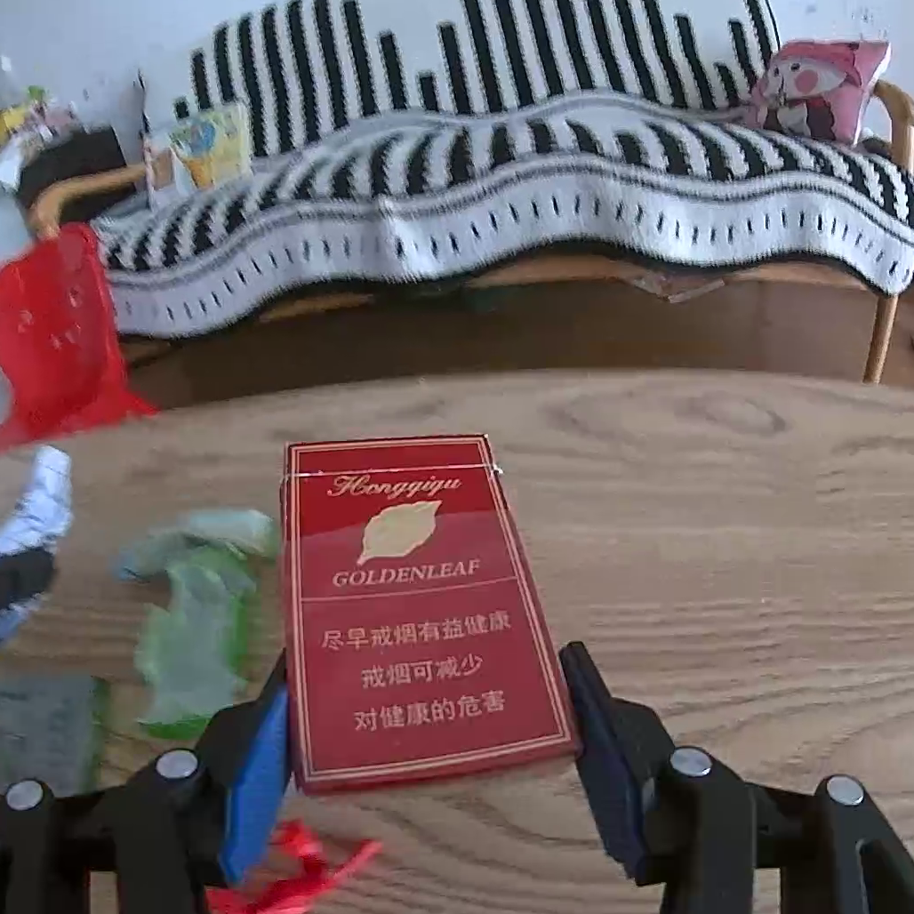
i wonder if the red box is wider than 1 inch
Answer yes or no.
Yes

